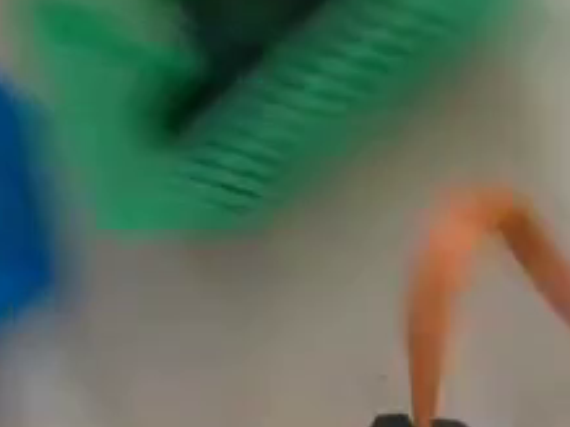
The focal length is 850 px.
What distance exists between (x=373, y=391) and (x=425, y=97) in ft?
0.303

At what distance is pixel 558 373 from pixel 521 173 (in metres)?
0.059

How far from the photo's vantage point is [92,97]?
11.72 inches

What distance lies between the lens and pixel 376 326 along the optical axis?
254 mm

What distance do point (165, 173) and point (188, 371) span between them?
0.068 m

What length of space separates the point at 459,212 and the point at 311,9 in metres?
0.076

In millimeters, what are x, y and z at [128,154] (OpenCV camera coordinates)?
(-51, -18, 287)

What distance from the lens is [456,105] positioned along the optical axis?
0.847 feet

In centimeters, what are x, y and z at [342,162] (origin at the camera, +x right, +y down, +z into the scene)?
(1.9, -1.6, 27.6)

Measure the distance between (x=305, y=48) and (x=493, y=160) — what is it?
0.212 feet

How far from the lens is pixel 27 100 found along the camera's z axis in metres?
0.371

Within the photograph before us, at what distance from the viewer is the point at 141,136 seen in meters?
0.293

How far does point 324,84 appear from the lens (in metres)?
0.257

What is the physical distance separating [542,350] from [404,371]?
4.2 centimetres

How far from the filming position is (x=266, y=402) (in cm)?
26.9

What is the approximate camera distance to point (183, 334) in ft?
0.963

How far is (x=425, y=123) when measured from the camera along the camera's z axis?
26.3cm

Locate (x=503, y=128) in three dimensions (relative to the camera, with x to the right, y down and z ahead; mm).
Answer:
(65, -24, 248)
